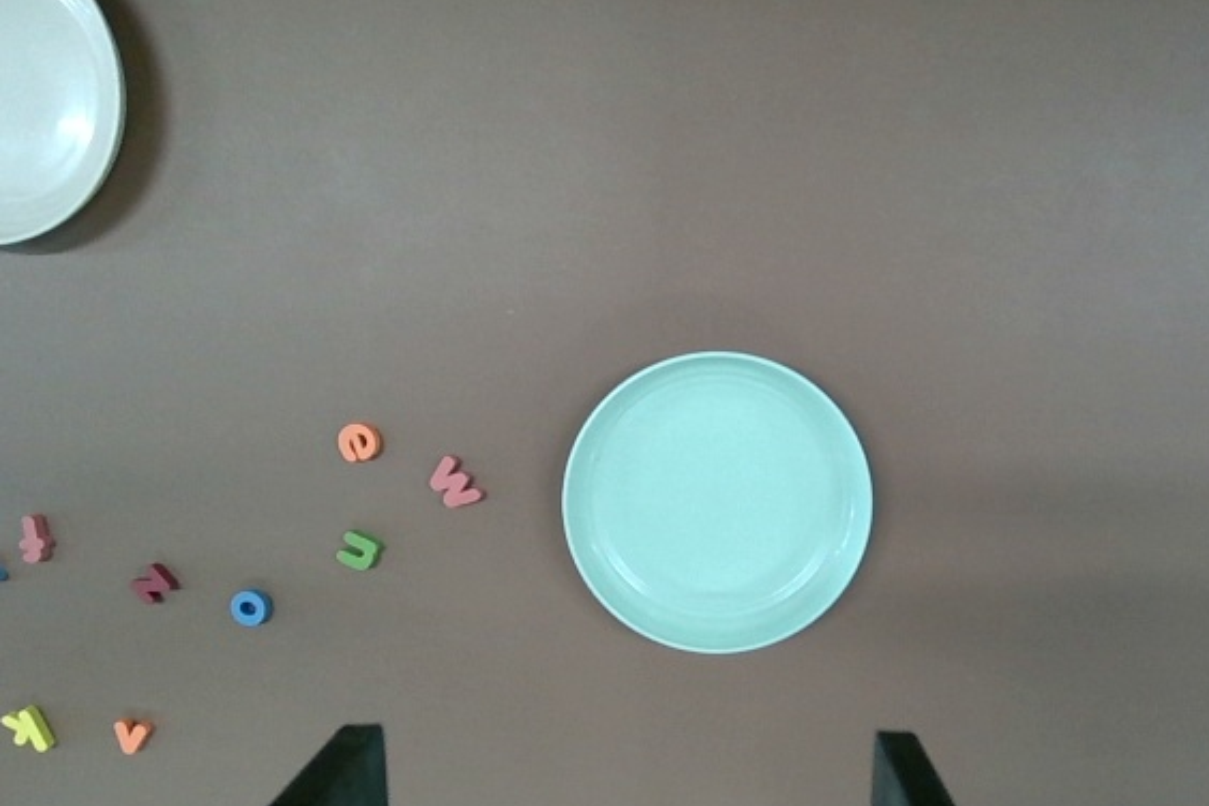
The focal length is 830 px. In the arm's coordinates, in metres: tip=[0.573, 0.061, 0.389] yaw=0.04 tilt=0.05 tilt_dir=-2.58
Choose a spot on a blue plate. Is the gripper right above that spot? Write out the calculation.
Blue plate: pixel (717, 487)
Going straight down, the gripper lands at: (696, 454)
Offset right in the image ~ 0.013 m
Offset up in the image ~ -0.023 m
Image right, in the arm's axes = (cos(yaw), sin(yaw)) = (cos(0.04), sin(0.04)) = (0.999, 0.040)
Image up, in the arm's axes = (-sin(yaw), cos(yaw)) = (-0.040, 0.999)
Move = offset right * image right + offset up * image up = 0.013 * (0.999, 0.040) + (-0.023) * (-0.040, 0.999) = (0.014, -0.022) m
Goal = tip + move = (0.573, 0.061) + (0.014, -0.022) = (0.587, 0.039) m
Length of the move = sqrt(0.014**2 + (-0.022)**2) = 0.026 m
Lined up (within 0.02 m)? 0.026 >= 0.02, so no
